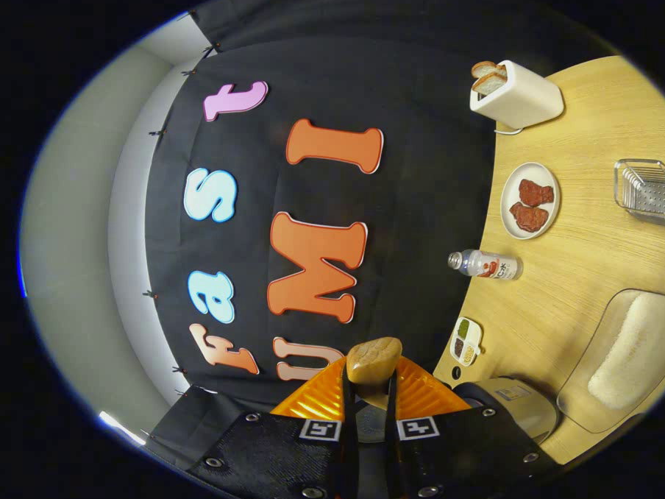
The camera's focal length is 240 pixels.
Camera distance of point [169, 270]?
0.799 m.
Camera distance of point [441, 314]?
0.721 m.
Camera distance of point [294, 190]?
0.681 m.
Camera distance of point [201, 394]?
0.962 m.
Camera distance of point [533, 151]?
0.366 m.
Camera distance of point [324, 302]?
0.735 m.
